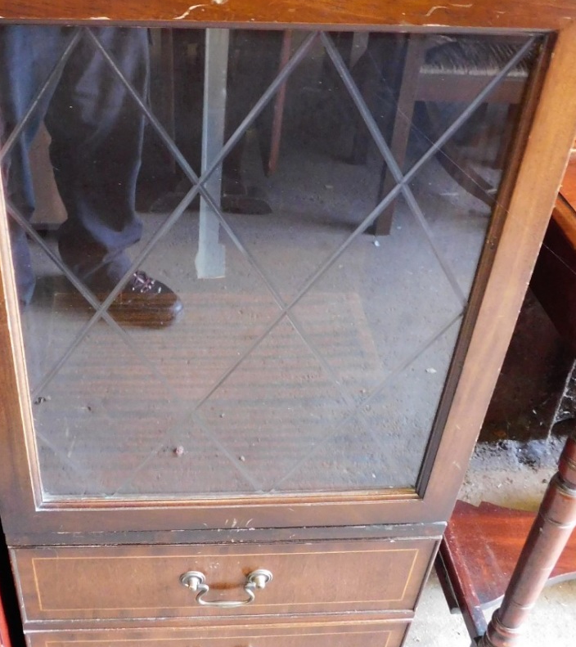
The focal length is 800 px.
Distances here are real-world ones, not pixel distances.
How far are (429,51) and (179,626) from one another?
2.25 feet

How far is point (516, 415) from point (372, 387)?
25.6 inches

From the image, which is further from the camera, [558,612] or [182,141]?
[558,612]

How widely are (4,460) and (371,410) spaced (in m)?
0.36

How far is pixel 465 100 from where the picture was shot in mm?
607

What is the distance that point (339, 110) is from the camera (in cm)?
61

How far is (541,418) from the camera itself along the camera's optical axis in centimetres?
136

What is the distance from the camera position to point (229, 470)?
82cm

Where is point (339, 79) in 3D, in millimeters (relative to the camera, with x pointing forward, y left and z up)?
(591, -38, 182)

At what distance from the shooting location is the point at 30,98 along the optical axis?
570 mm

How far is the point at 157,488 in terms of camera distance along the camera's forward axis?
2.68 feet

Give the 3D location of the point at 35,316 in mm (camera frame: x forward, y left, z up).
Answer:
(677, 217, 6)

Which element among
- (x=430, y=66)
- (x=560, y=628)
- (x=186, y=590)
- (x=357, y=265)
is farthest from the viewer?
(x=560, y=628)

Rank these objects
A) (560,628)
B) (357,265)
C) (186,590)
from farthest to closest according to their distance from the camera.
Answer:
(560,628), (186,590), (357,265)

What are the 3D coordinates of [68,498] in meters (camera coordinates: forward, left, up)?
(0.80, 0.22, -0.18)

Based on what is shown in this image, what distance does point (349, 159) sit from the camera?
24.8 inches

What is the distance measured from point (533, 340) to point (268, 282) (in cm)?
66

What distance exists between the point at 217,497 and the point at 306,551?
126 mm

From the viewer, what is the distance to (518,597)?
942 millimetres

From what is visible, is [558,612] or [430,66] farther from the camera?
[558,612]

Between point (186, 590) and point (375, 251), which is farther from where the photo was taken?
point (186, 590)

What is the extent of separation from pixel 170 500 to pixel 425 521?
0.90 feet

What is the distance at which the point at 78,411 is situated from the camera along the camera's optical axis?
758mm
